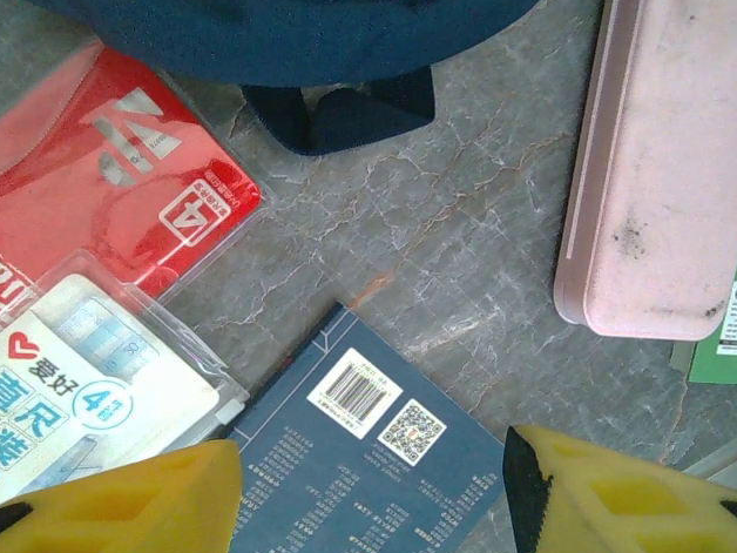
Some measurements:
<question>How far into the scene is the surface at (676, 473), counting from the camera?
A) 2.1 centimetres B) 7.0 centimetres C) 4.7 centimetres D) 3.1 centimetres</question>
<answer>B)</answer>
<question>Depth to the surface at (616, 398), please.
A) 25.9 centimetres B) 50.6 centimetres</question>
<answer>A)</answer>
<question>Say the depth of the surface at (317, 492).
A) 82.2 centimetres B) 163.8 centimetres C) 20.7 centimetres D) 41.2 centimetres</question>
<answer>C)</answer>
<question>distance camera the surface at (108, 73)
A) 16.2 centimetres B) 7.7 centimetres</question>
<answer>A)</answer>
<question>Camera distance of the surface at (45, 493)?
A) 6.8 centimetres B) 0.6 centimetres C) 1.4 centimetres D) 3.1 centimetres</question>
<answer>A)</answer>
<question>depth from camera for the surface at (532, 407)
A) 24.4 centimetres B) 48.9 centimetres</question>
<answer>A)</answer>
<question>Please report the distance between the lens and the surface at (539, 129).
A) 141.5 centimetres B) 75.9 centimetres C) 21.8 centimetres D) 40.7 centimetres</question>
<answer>C)</answer>
